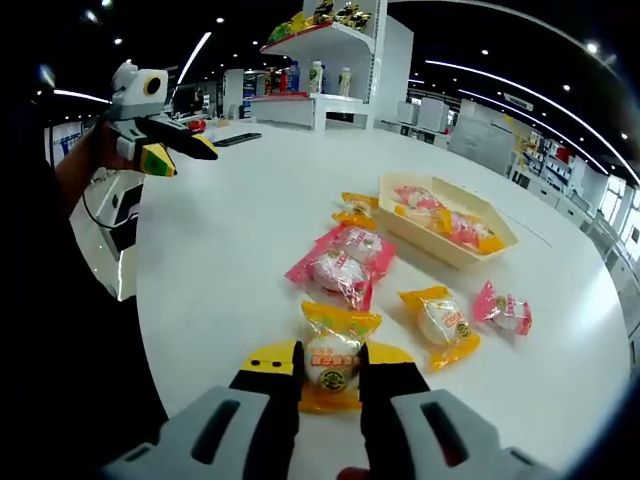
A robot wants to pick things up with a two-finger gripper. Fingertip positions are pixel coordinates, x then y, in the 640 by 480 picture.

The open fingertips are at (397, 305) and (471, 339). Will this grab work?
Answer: No

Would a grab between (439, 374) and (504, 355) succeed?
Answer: No

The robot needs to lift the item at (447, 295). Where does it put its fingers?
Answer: [[395, 328], [468, 318]]

